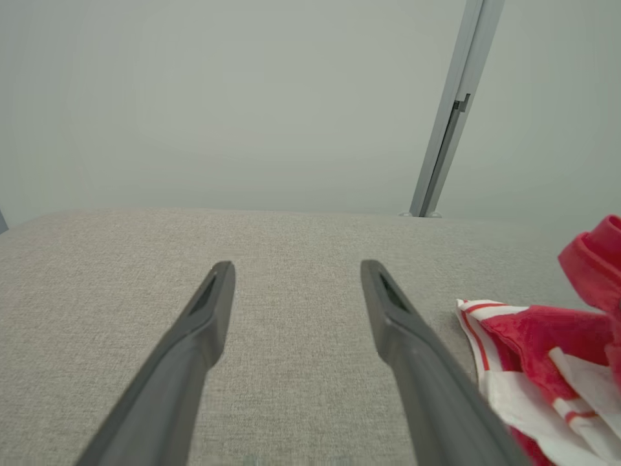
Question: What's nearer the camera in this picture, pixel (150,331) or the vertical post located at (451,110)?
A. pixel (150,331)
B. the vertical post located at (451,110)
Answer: A

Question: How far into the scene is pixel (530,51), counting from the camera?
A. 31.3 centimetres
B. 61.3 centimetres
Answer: B

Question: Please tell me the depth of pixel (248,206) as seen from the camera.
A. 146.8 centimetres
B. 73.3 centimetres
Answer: B

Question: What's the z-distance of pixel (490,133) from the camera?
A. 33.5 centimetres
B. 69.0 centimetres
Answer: B

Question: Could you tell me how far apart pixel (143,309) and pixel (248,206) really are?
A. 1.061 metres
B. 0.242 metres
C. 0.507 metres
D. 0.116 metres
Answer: C

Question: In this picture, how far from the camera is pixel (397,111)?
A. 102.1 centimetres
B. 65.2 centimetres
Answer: B

